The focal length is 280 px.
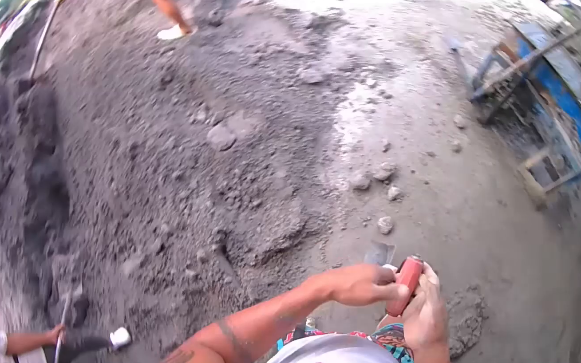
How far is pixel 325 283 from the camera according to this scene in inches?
15.68

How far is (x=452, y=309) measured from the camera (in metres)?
1.326

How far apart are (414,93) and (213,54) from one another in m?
1.530

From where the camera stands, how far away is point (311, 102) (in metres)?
1.825

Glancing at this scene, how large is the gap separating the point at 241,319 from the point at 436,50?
2.619 m

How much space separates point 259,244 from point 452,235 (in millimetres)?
1223

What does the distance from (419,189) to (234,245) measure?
1213 millimetres

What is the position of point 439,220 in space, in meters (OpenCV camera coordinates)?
(0.956, 0.225, 1.574)

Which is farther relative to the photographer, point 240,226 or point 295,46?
point 295,46

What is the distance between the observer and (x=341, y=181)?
5.508 ft

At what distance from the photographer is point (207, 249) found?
4.520ft

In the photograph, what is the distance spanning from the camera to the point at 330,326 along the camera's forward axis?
4.613ft

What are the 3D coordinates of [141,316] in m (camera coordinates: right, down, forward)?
(-0.969, 0.811, 1.402)

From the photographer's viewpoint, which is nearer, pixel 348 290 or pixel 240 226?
pixel 348 290

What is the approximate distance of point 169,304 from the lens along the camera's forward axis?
1444 millimetres

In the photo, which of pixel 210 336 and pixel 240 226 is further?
pixel 240 226

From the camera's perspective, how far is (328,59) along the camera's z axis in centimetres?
198.8

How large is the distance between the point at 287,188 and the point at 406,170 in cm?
78.3

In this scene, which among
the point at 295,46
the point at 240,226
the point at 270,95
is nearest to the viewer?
the point at 240,226

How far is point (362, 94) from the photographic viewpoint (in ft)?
6.490

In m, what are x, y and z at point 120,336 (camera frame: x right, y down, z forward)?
(-1.200, 0.993, 1.396)

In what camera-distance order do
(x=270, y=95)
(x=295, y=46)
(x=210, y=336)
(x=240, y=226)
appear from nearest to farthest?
1. (x=210, y=336)
2. (x=240, y=226)
3. (x=270, y=95)
4. (x=295, y=46)

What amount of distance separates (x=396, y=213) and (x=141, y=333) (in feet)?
6.078
